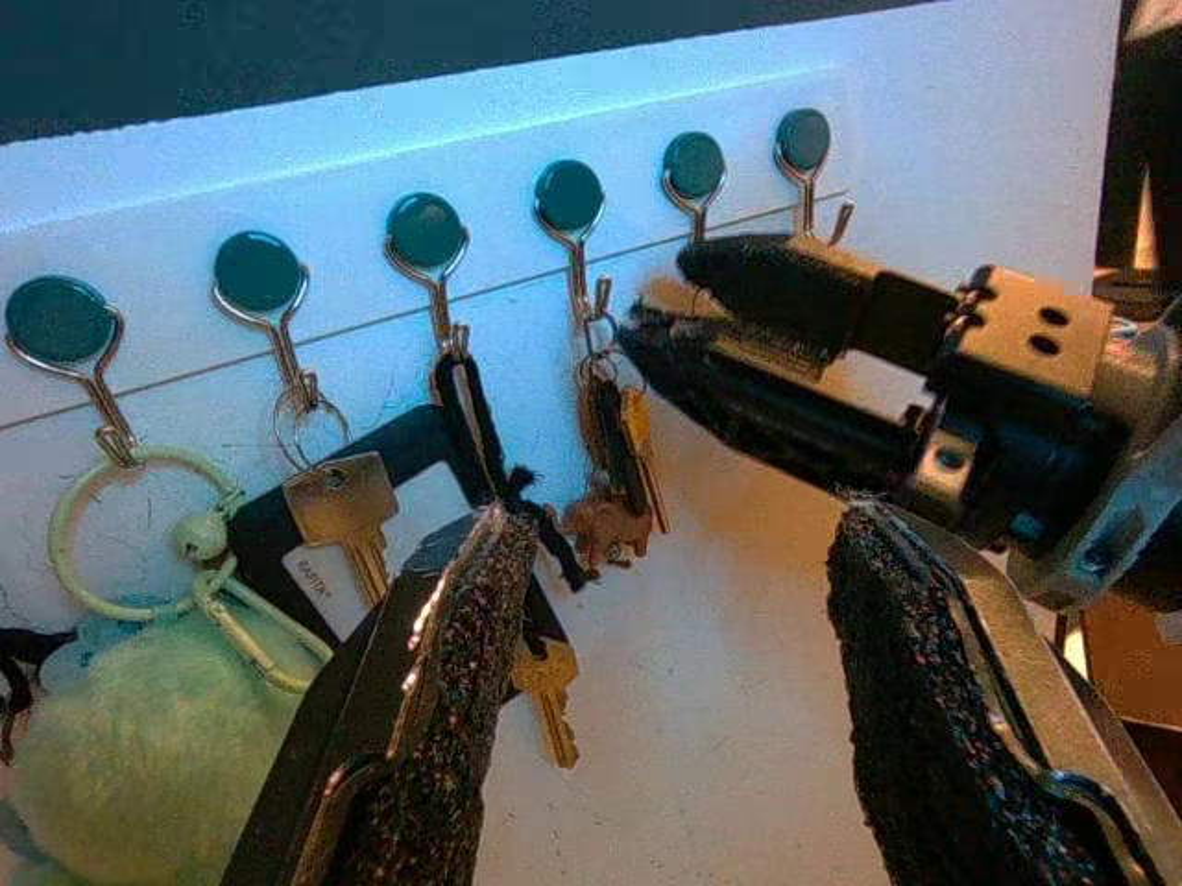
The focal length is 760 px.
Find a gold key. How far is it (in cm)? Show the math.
Location: (342, 499)
Endpoints: (320, 545), (395, 514)
Size in the image = sqrt((395 - 320)^2 + (545 - 514)^2) = 81 px
True size ≈ 2.1 cm
Depth = focal length * true size / size in the image = 760 * 2.1 / 81 = 19.7 cm
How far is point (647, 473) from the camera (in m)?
0.238
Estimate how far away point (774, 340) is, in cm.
20.4
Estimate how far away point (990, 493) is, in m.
0.165
